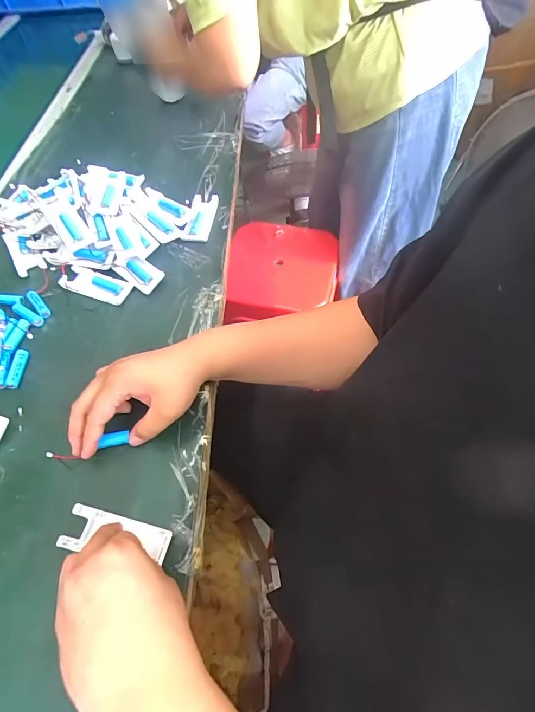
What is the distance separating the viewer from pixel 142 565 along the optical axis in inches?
9.90

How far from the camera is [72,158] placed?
68.0 cm

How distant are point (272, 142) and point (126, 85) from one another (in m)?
0.738

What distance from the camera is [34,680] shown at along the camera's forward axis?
299mm

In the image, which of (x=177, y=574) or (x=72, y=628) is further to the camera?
(x=177, y=574)

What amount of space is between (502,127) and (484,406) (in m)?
1.677

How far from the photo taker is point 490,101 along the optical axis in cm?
135.8

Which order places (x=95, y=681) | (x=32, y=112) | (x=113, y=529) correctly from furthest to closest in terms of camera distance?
(x=32, y=112) → (x=113, y=529) → (x=95, y=681)

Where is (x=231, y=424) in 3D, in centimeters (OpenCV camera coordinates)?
(-5.5, 10.7, 55.9)

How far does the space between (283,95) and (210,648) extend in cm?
159.7

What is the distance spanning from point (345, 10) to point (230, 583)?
983mm

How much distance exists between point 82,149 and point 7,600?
731mm

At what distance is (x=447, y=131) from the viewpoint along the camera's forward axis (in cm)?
65.0

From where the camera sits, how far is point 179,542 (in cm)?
34.5

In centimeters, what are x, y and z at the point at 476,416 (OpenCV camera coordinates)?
(12.2, 3.6, 21.0)

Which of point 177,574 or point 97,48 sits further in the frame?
point 97,48

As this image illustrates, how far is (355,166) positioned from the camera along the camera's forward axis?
0.757 meters

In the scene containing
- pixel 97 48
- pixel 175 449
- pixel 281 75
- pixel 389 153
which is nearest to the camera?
pixel 175 449

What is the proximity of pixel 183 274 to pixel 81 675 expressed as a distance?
0.432 meters

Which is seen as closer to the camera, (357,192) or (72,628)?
(72,628)

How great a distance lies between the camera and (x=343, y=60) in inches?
23.53

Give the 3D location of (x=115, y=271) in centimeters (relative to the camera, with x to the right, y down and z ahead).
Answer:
(-22.3, -12.4, 52.5)

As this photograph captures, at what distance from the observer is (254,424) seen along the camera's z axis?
0.559 m
